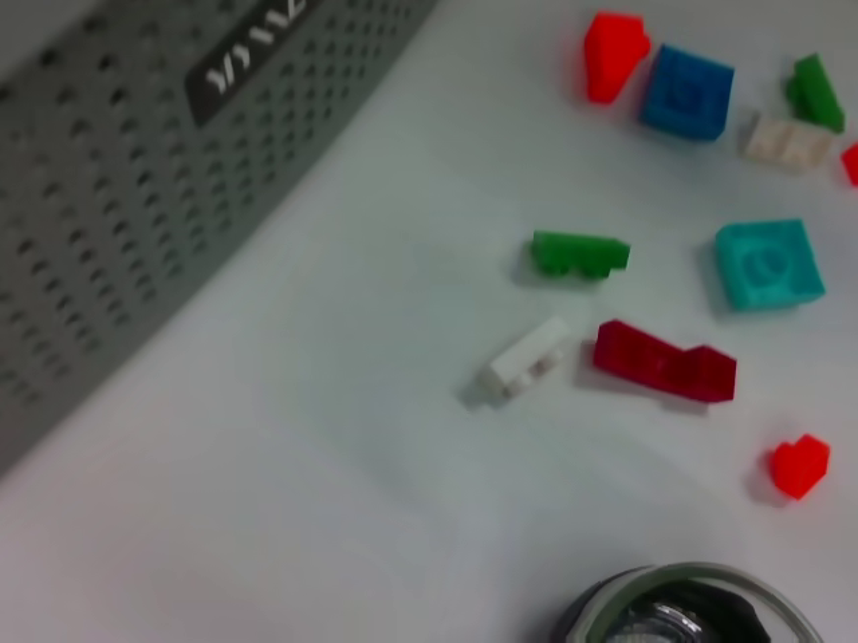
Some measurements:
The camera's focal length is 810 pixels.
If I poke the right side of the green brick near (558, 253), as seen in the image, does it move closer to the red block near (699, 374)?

no

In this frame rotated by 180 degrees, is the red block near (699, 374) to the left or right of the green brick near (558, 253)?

left

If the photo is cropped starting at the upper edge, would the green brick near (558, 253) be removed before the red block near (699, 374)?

yes

